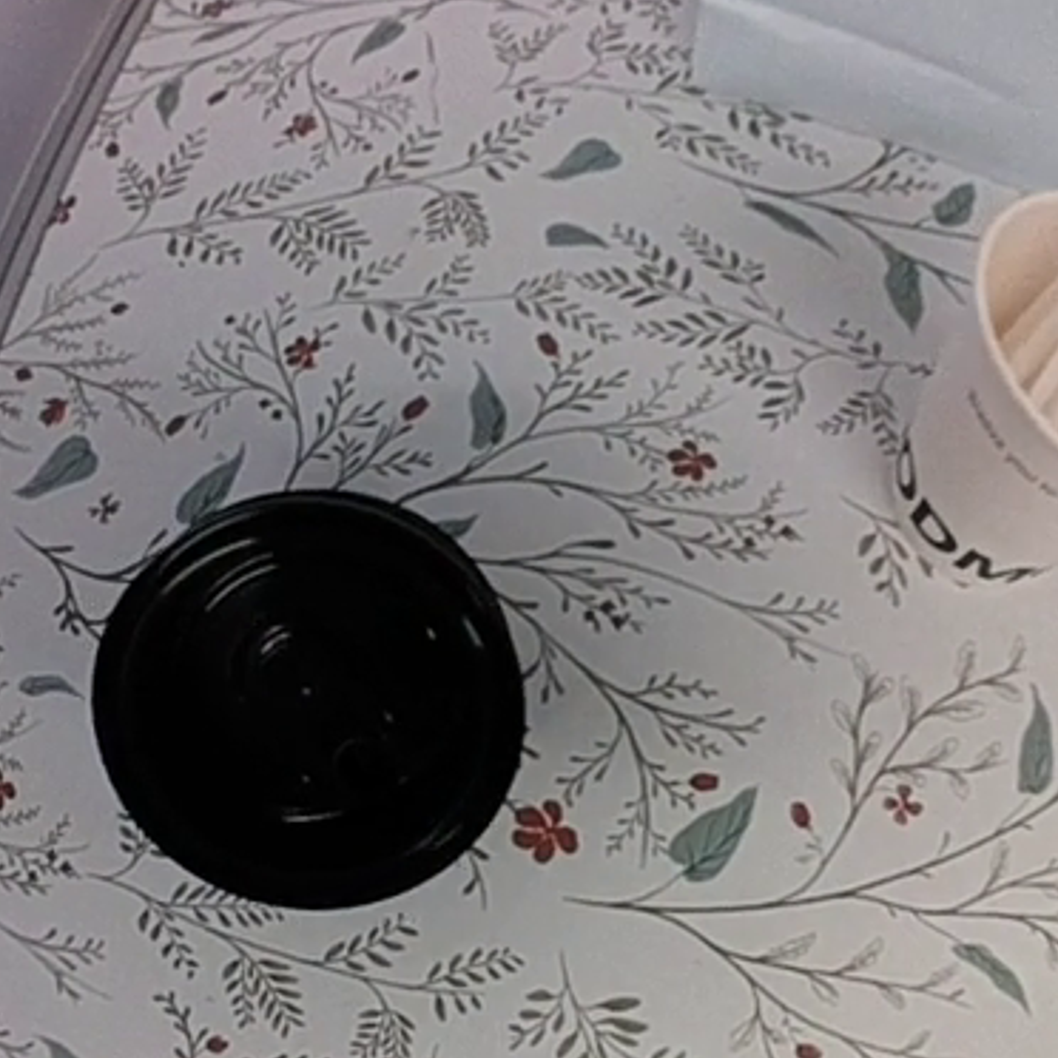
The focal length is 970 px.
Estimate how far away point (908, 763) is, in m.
0.279
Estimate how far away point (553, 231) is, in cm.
33.3
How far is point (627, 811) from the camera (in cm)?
27.9
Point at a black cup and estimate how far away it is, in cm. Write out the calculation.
Position in the image: (305, 666)
Edge pixels: (104, 753), (512, 651)
Size in pixels = sqrt((512 - 104)**2 + (753 - 651)**2) = 421 px
True size ~ 8.9 cm
Depth = focal length * true size / size in pixels = 970 * 8.9 / 421 = 20.5 cm
